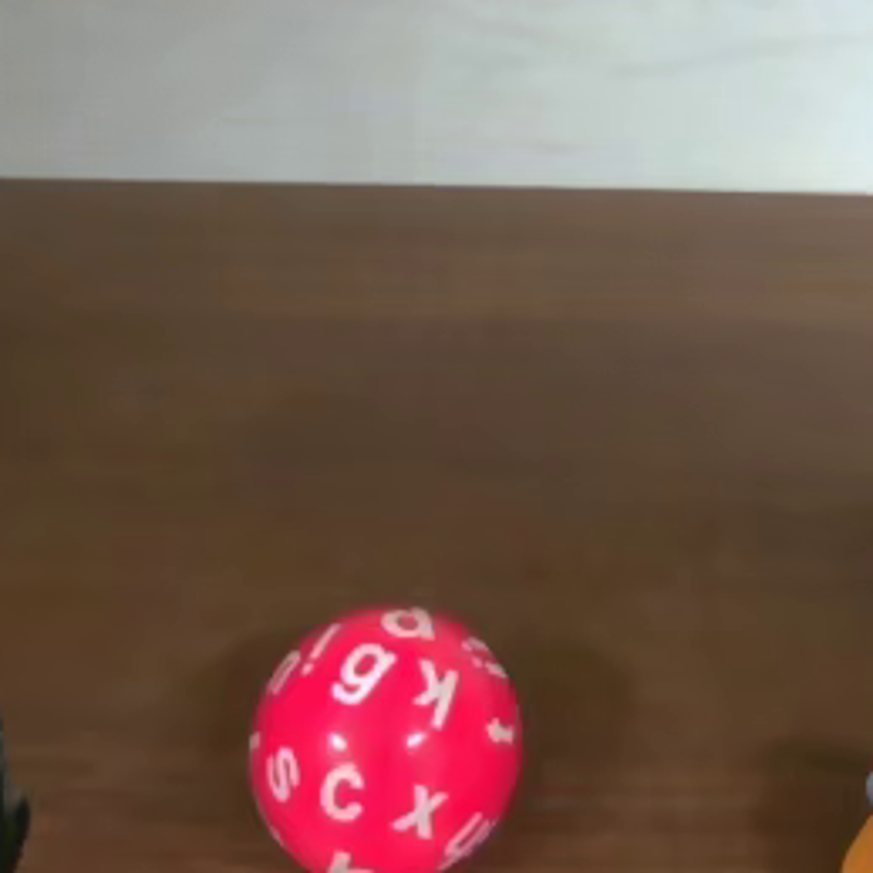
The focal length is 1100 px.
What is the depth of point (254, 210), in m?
0.603
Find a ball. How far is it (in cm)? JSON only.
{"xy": [389, 716], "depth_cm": 23.9}
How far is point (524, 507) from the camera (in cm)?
38.7
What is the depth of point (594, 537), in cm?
37.2
